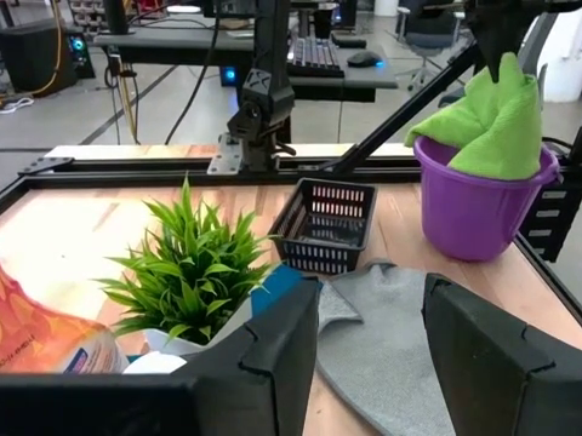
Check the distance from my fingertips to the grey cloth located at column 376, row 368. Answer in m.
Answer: 0.272
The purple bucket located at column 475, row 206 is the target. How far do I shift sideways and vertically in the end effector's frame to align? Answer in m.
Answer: 0.139 to the right; 0.074 down
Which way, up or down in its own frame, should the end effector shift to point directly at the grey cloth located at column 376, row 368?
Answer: down
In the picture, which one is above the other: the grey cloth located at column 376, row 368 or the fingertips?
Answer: the fingertips
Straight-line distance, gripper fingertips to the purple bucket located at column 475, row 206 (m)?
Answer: 0.350
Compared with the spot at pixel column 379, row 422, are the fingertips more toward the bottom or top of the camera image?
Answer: top
